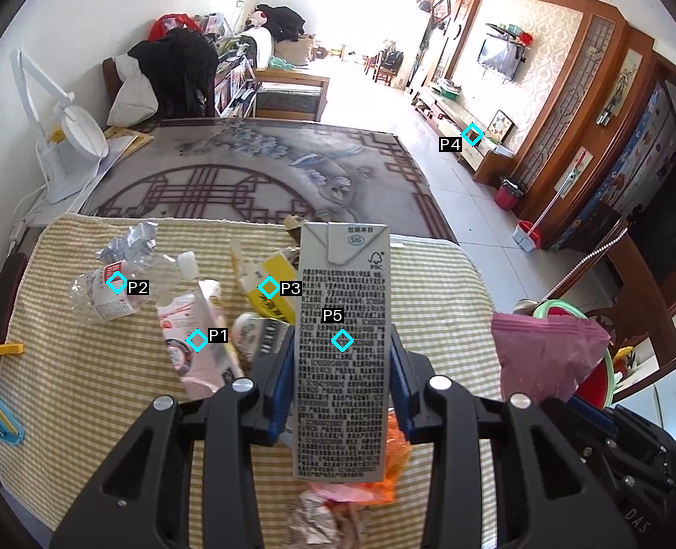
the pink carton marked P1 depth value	224 mm.
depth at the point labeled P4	2236 mm.
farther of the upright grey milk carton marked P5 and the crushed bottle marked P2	The crushed bottle.
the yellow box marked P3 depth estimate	274 mm.
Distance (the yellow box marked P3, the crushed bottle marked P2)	170 mm.
